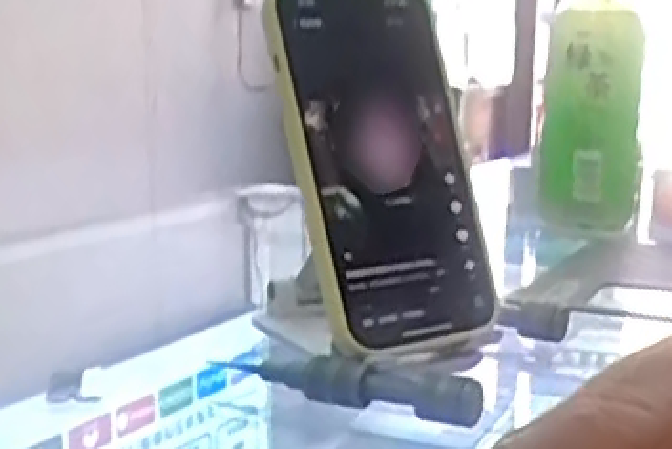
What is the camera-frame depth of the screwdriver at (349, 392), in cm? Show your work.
Opposite edges: (213, 360), (484, 408)
Actual size parallel to the image plane ~ 10.2 cm
Size in the image = sqrt((484 - 213)**2 + (408 - 360)**2) = 275 px
Focal length ~ 1060 px
Distance from the camera = focal length * actual size / size in the image = 1060 * 10.2 / 275 = 39.3 cm
